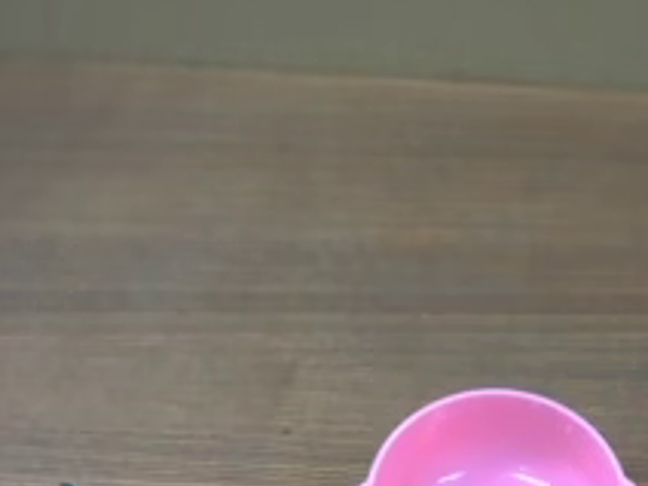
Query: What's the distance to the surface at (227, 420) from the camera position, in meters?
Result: Roughly 0.369 meters.
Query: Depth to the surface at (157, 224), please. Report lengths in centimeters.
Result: 48.6 centimeters, roughly.
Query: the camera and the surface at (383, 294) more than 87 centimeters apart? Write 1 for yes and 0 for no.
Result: 0
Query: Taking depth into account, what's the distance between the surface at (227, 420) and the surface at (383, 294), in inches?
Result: About 3.6 inches.
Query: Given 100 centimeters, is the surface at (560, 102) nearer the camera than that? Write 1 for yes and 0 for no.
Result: 1
